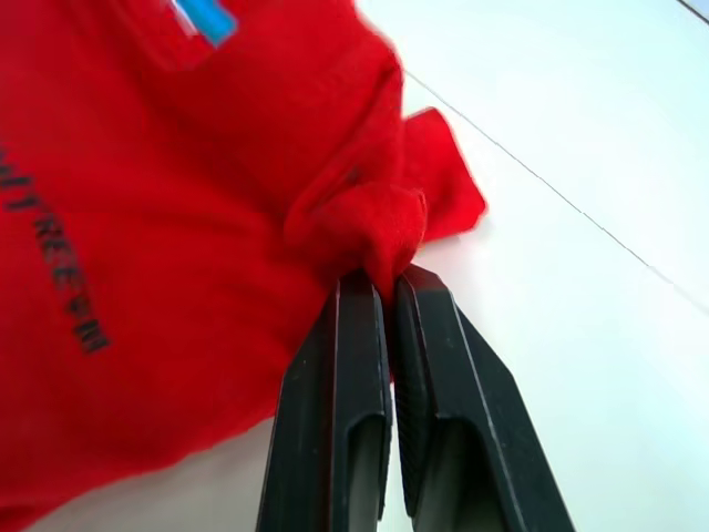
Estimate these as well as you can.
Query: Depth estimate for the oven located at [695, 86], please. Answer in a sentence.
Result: I can't answer that: there isn't an oven in the photo.
Query: Give the pixel coordinates of the shirt.
Result: [366, 238]
